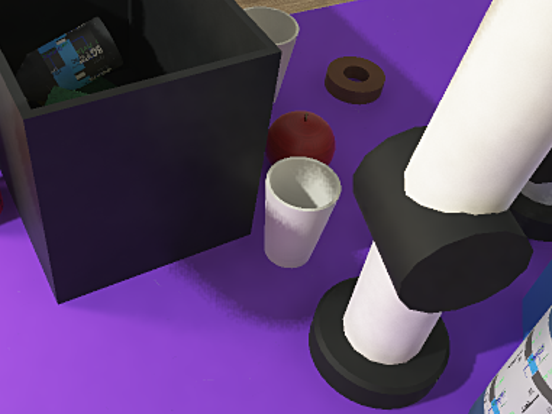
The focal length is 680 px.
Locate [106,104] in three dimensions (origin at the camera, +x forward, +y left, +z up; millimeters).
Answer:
(459, 117, 71)

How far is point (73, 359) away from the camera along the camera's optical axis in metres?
0.559

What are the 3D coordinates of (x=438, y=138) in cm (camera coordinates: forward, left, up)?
(41.1, -9.5, 4.1)

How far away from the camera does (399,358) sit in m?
0.556

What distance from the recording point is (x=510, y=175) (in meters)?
0.403

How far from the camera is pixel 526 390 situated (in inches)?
18.98

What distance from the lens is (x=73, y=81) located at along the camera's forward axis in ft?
2.205

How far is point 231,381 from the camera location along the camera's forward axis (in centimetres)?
56.8

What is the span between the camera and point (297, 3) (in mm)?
2677

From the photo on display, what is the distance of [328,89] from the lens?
0.845 meters

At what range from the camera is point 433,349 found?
1.894 feet

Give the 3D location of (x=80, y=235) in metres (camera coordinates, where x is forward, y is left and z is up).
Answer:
(0.541, 0.160, -0.023)
